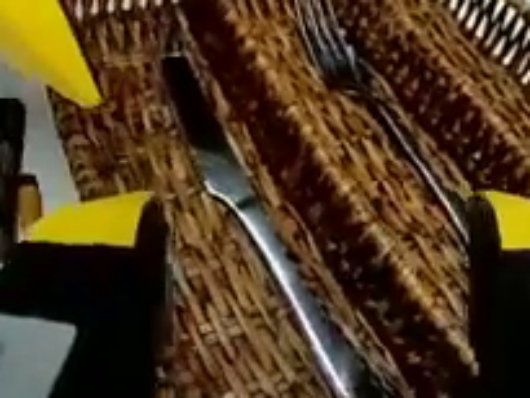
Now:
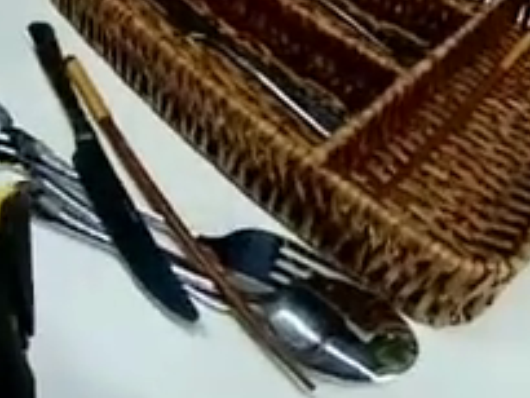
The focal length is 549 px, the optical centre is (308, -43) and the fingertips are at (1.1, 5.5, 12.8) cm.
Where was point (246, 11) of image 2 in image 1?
[299, 185]
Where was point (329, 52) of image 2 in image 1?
[395, 303]
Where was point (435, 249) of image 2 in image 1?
out of view
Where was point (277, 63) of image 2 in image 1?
[324, 273]
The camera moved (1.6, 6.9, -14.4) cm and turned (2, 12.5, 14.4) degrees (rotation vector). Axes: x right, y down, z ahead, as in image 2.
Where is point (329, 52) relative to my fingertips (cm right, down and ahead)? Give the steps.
In image 1: (395, 303)
Lens distortion: too large to triangulate
Depth by eye ≈ 30.8 cm
Right of the camera = (x - centre x) * depth / focal length = (329 - 308) * 30.8 / 549 = 1.2 cm
Down from the camera = (y - centre y) * depth / focal length = (52 - (-43)) * 30.8 / 549 = 5.3 cm
From the fingertips = (right, down, depth) - fingertips = (1.2, 5.3, 30.8) - (1.1, 5.5, 12.8) = (0.1, -0.2, 18.0) cm
Between the fingers? no
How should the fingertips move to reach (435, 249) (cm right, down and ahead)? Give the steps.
In image 1: out of view, so can't triangulate
Depth by eye ≈ 18.0 cm
Right of the camera ≈ 4.8 cm
Down from the camera ≈ 10.9 cm
From the fingertips = (right, down, depth) - fingertips = (4.8, 10.9, 18.0) - (1.1, 5.5, 12.8) = (3.7, 5.4, 5.2) cm
Between the fingers? no
